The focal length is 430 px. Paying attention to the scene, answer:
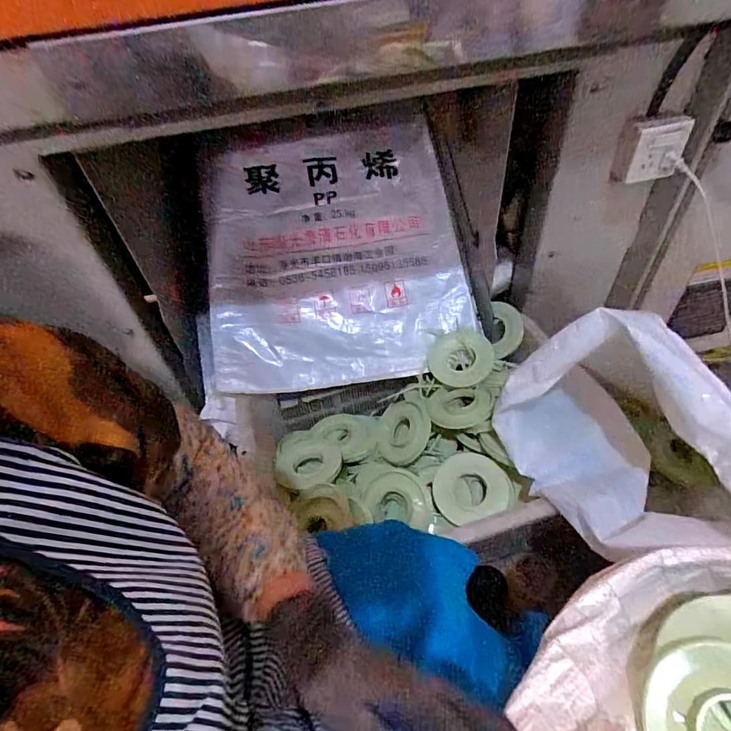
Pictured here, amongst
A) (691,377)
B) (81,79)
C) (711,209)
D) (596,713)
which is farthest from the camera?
(711,209)

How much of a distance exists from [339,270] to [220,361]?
32.2 cm

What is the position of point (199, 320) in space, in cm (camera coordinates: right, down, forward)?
(-34.8, -9.5, 90.1)

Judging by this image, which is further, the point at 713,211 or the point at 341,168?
the point at 341,168

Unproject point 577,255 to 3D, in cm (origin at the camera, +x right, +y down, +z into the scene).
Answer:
(43.8, -22.8, 88.7)

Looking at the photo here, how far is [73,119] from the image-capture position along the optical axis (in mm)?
464

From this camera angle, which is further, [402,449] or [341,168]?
[341,168]

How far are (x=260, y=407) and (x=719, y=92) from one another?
2.979ft

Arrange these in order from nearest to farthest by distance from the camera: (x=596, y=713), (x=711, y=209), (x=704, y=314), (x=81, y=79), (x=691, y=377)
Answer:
(x=596, y=713) < (x=81, y=79) < (x=691, y=377) < (x=711, y=209) < (x=704, y=314)

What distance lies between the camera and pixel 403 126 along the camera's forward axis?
0.94 metres

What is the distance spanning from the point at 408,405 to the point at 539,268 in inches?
16.23

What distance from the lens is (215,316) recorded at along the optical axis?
0.90m

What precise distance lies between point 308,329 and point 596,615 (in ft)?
2.30

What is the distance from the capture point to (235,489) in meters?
0.39

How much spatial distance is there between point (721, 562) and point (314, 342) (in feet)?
2.37

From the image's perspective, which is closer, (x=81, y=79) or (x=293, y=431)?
(x=81, y=79)

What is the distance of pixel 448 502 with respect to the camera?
79.2 centimetres

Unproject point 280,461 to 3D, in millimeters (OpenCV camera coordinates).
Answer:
(-172, 195, 872)

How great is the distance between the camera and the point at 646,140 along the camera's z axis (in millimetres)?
650

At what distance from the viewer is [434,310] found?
93.8cm

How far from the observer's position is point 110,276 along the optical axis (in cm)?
71.1

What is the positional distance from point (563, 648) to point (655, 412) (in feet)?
2.41

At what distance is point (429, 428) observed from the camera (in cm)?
88.9
